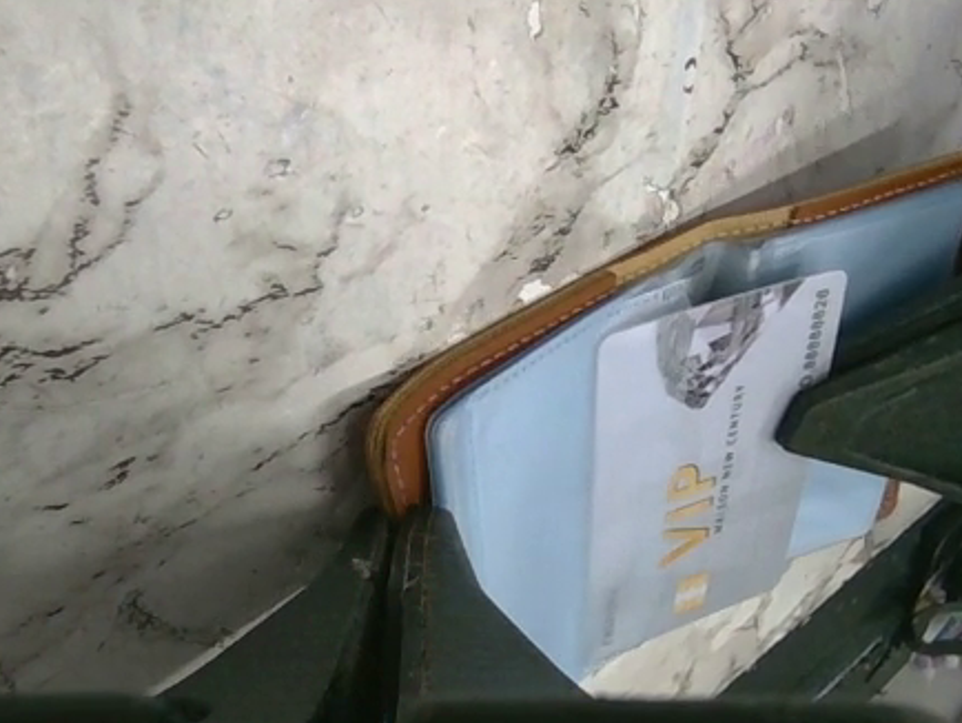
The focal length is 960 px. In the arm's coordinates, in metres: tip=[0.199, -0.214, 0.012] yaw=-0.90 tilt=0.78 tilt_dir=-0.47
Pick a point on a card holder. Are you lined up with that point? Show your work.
Card holder: pixel (479, 446)
Going straight down, the gripper lands at: (378, 513)
Offset right in the image ≈ 0.014 m
Offset up in the image ≈ 0.010 m
Image right, in the arm's axes = (cos(yaw), sin(yaw)) = (cos(-0.90), sin(-0.90)) = (0.622, -0.783)
Image up, in the arm's axes = (-sin(yaw), cos(yaw)) = (0.783, 0.622)
Move = offset right × image right + offset up × image up = 0.014 × (0.622, -0.783) + 0.010 × (0.783, 0.622) = (0.017, -0.005) m
Goal = tip + move = (0.199, -0.214) + (0.017, -0.005) = (0.216, -0.219) m
Length of the move = √(0.017² + (-0.005)²) = 0.018 m
Lined up (within 0.02 m)? 0.018 < 0.02, so yes
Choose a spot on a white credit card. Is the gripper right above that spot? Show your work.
White credit card: pixel (708, 369)
Going straight down, the gripper lands at: (378, 513)
Offset right in the image ≈ 0.069 m
Offset up in the image ≈ 0.005 m
Image right, in the arm's axes = (cos(yaw), sin(yaw)) = (cos(-0.90), sin(-0.90)) = (0.622, -0.783)
Image up, in the arm's axes = (-sin(yaw), cos(yaw)) = (0.783, 0.622)
Move = offset right × image right + offset up × image up = 0.069 × (0.622, -0.783) + 0.005 × (0.783, 0.622) = (0.047, -0.051) m
Goal = tip + move = (0.199, -0.214) + (0.047, -0.051) = (0.246, -0.265) m
Length of the move = √(0.047² + (-0.051)²) = 0.069 m
Lined up (within 0.02 m)? 0.069 ≥ 0.02, so no
